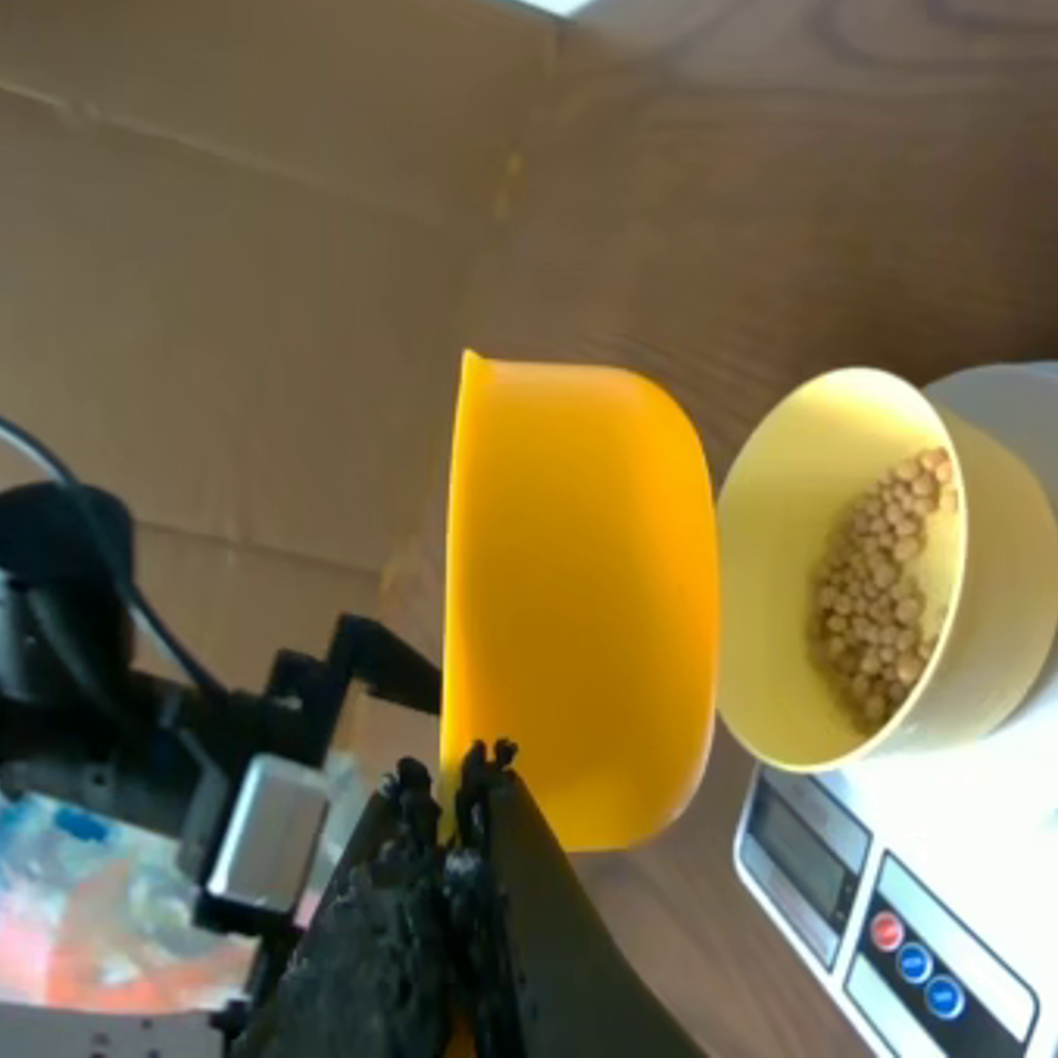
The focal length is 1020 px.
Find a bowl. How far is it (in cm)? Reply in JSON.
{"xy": [853, 419], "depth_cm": 32.2}
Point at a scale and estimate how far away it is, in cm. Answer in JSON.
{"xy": [959, 872], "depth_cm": 29.7}
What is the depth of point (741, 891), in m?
0.43
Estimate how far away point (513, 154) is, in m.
1.04
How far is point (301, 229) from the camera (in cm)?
101.4
